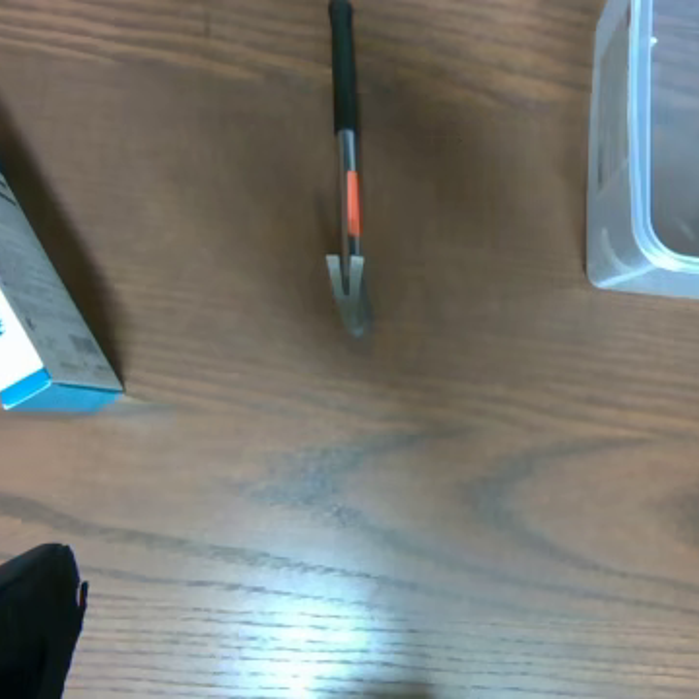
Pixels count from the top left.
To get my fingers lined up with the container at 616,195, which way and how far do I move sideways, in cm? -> right by 8.5 centimetres
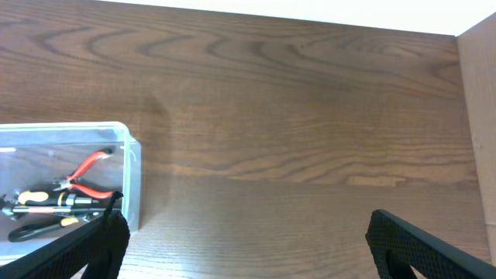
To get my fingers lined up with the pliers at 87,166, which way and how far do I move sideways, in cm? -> left by 27.7 centimetres
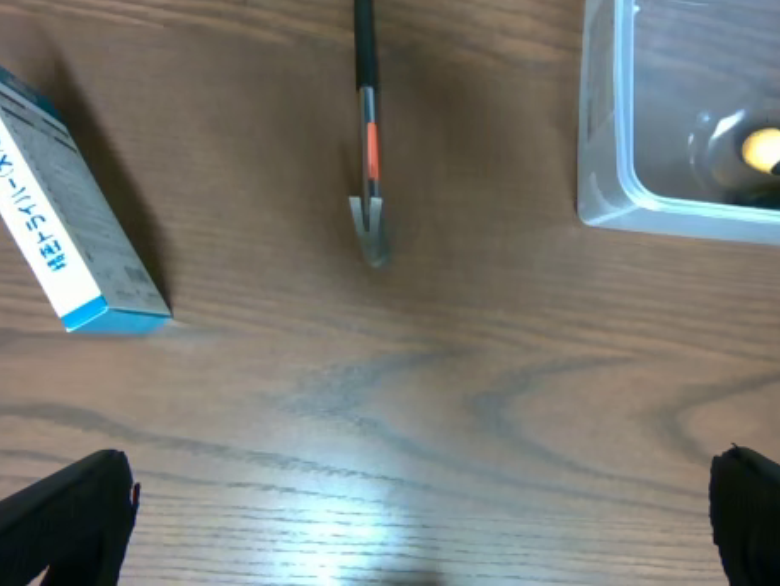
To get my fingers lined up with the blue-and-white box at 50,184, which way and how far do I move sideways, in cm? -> left by 18.4 centimetres
